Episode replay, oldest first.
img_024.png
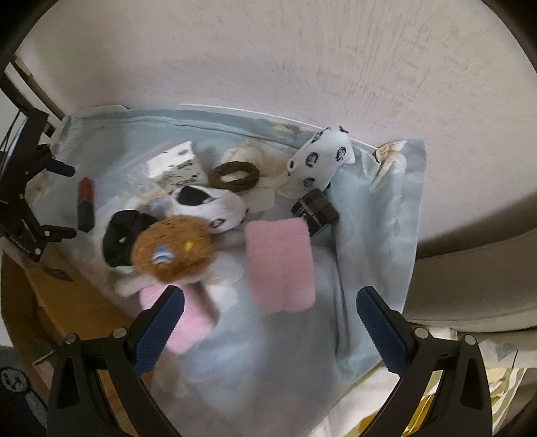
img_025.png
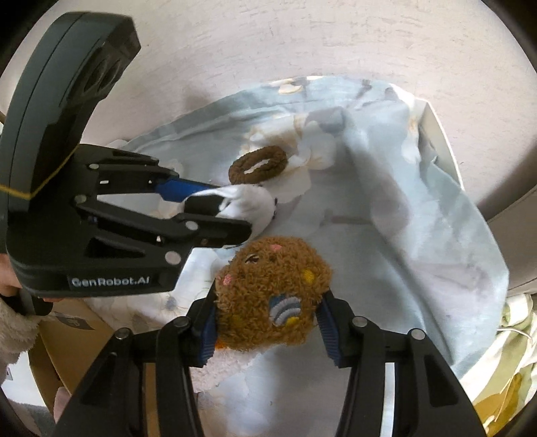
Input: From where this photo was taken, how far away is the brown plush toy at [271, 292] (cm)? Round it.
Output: Maybe 9 centimetres.
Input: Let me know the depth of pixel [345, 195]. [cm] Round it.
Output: 15 centimetres from the camera.
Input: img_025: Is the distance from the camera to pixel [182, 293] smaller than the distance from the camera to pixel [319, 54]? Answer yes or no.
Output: No
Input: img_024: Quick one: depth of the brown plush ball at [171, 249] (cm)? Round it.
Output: It's roughly 10 centimetres from the lens.
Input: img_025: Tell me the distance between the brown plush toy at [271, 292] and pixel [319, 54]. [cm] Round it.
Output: Around 17 centimetres, point to point.
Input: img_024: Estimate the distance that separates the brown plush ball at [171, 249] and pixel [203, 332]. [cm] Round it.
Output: approx 6 centimetres
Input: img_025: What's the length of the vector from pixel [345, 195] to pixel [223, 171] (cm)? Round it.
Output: About 11 centimetres.
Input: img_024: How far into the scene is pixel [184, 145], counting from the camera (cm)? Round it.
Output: I'd estimate 12 centimetres.
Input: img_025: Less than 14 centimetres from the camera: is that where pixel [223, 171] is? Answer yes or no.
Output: No
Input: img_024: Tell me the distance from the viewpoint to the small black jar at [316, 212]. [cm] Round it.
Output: I'd estimate 13 centimetres.
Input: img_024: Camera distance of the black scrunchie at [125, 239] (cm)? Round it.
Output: It's roughly 12 centimetres from the lens.
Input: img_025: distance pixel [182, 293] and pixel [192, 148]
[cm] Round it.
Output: I'd say 16 centimetres.
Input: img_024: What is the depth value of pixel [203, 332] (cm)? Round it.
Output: Its depth is about 12 centimetres.
